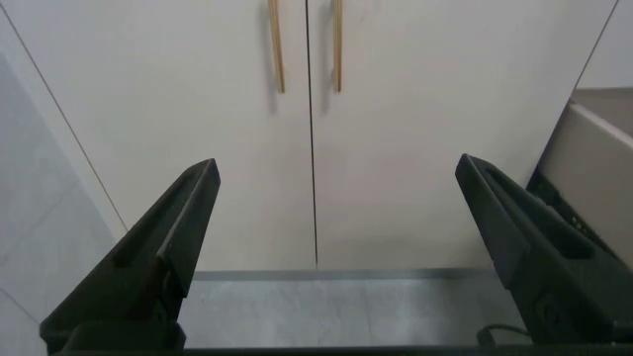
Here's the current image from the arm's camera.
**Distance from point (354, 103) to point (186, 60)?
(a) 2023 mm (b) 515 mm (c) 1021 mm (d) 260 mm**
(d)

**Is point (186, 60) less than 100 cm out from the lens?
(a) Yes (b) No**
(a)

